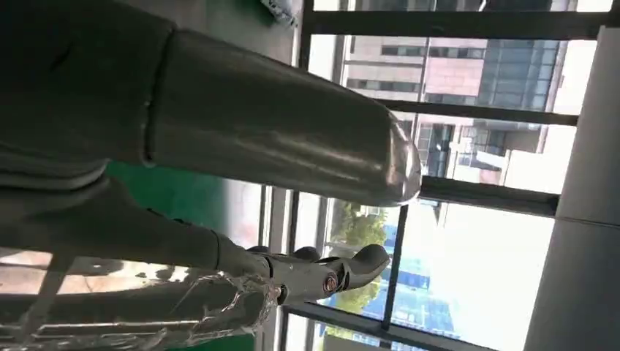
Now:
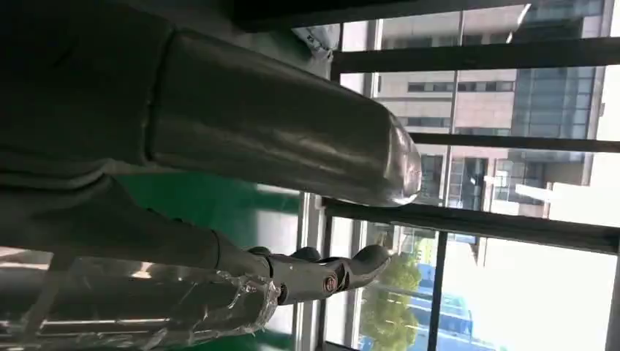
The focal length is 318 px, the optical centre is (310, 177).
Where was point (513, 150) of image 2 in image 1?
[478, 119]
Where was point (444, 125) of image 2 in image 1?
[414, 90]
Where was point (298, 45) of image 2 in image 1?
[258, 7]
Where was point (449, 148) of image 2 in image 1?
[417, 113]
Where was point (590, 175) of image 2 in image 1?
[544, 144]
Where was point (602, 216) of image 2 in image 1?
[549, 182]
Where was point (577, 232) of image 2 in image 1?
[527, 197]
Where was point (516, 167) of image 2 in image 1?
[480, 134]
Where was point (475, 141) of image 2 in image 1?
[443, 109]
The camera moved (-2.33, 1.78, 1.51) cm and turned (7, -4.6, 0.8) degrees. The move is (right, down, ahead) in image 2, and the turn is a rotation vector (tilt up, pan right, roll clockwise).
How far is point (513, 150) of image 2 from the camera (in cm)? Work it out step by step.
Match in image 1: (478, 119)
Lens distortion: small
With the camera's turn undone = (478, 119) rotated by (-7, 4.6, -0.8) degrees = (509, 154)
Disparity in x = 509 - 513 = -4 px, too small to triangulate
Depth by eye: about 192.4 cm
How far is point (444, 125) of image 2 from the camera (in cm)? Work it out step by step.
Match in image 1: (414, 90)
Lens distortion: small
With the camera's turn undone = (414, 90) rotated by (-7, 4.6, -0.8) degrees = (439, 127)
Disparity in x = 439 - 444 = -5 px, too small to triangulate
Depth by eye: about 212.6 cm
